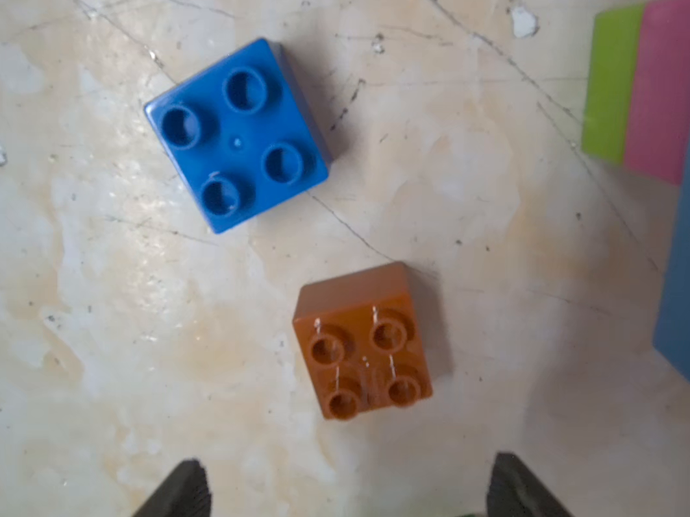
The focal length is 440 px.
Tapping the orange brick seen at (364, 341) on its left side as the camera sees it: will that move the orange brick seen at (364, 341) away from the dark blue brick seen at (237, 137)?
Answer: Yes.
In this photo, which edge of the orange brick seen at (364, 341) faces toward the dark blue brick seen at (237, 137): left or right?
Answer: Left.
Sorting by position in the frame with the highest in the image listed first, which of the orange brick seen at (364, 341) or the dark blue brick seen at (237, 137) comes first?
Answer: The dark blue brick.
